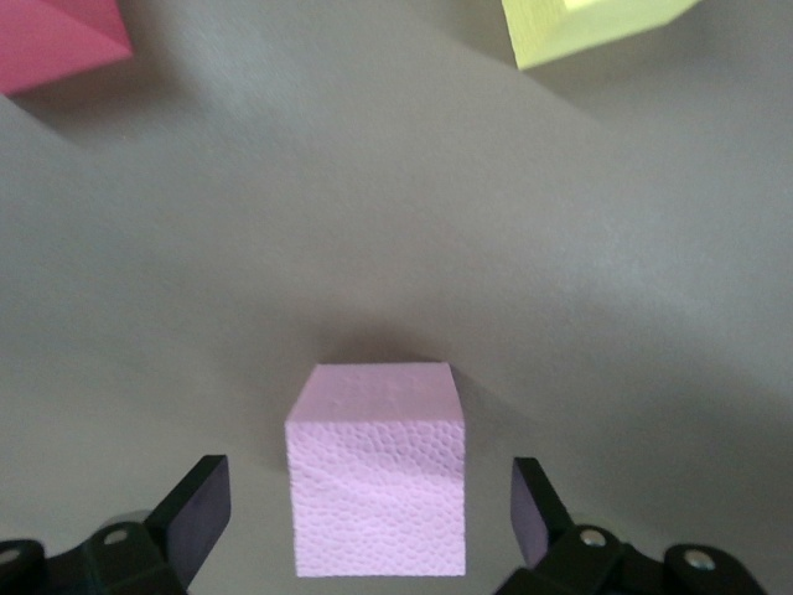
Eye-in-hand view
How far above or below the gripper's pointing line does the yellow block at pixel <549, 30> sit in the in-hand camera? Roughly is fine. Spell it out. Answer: Fifteen centimetres up
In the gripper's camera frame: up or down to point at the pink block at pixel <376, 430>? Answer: Up
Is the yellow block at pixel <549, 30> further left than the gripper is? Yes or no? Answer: No
